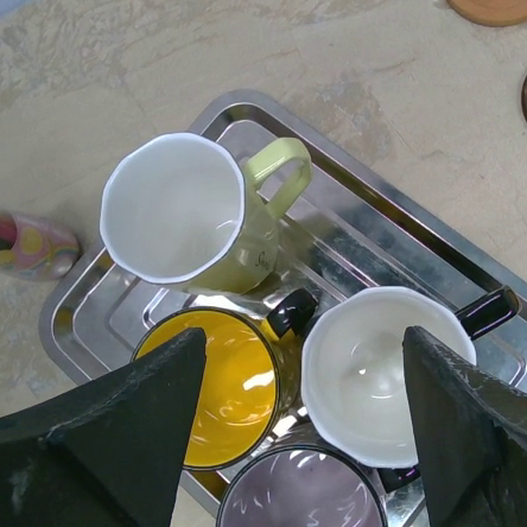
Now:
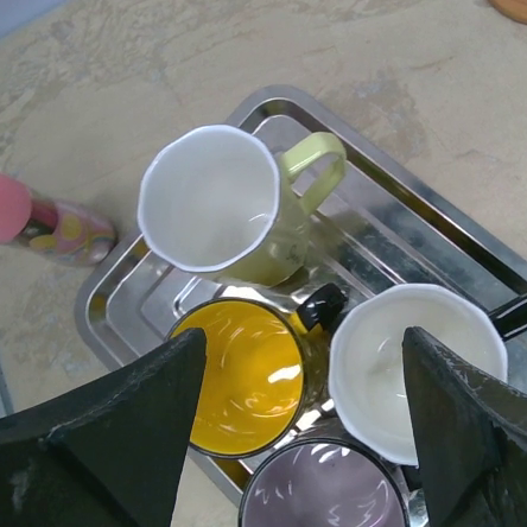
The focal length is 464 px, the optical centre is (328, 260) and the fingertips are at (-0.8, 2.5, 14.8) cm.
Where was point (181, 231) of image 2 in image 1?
[146, 242]
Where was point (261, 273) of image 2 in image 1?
[231, 281]
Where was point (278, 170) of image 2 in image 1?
[243, 177]
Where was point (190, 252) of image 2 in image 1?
[156, 263]
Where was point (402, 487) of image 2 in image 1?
[379, 489]
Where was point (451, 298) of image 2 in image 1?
[420, 299]
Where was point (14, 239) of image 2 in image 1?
out of view
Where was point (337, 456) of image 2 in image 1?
[315, 461]
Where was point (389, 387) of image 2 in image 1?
[364, 390]
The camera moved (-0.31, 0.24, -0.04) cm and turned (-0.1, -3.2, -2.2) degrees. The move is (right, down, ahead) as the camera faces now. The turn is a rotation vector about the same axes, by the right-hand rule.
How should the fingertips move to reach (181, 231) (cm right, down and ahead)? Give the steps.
Same point in image 1: (146, 242)
Lens distortion: small
Corrected for the turn = (146, 242) rotated by (0.1, 3.2, 2.2) degrees = (176, 235)
Shift in x = 176 - 181 = -5 px, too small to triangulate
Estimated depth: about 27.8 cm
Right of the camera = (x - centre x) * depth / focal length = (181 - 328) * 27.8 / 464 = -8.8 cm
Down from the camera = (y - centre y) * depth / focal length = (231 - 260) * 27.8 / 464 = -1.7 cm
From the fingertips = (right, down, depth) - fingertips = (-8.8, -1.7, 27.8) - (-0.8, 2.5, 14.8) = (-8.0, -4.2, 13.0) cm
Would the fingertips close on that exact spot? no
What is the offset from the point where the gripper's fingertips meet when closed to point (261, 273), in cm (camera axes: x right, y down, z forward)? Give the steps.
Same point in image 1: (231, 281)
Lens distortion: small
Corrected for the turn = (231, 281) rotated by (0.1, 3.2, 2.2) degrees = (257, 277)
Shift in x = 257 - 261 = -4 px, too small to triangulate
Estimated depth: about 27.5 cm
Right of the camera = (x - centre x) * depth / focal length = (261 - 328) * 27.5 / 464 = -4.0 cm
Down from the camera = (y - centre y) * depth / focal length = (273 - 260) * 27.5 / 464 = 0.8 cm
From the fingertips = (right, down, depth) - fingertips = (-4.0, 0.8, 27.5) - (-0.8, 2.5, 14.8) = (-3.2, -1.7, 12.7) cm
Would the fingertips close on that exact spot? no
